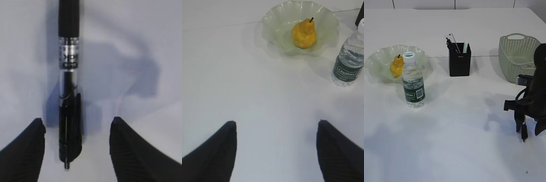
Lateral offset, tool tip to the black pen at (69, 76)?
Left 0.4 cm.
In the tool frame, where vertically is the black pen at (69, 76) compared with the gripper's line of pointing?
Up 3.2 cm.
